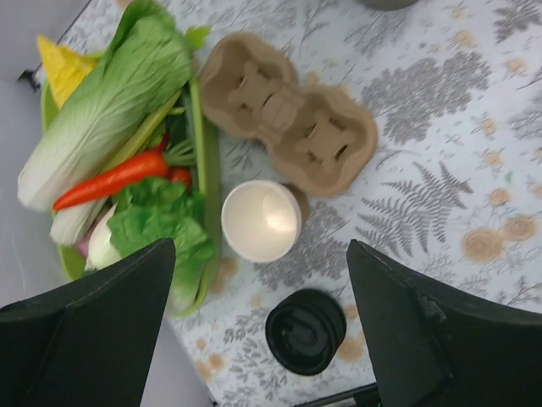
Query: Can you confirm whether the brown pulp cup-carrier tray at pixel <318, 136> is to the right of the gripper? Answer in JSON.
Result: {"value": true}
Query: Hey, in this wrist-cam shot, is the brown pulp cup-carrier tray at pixel <318, 136> down or up from the cup? Answer in JSON.
Result: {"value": "up"}
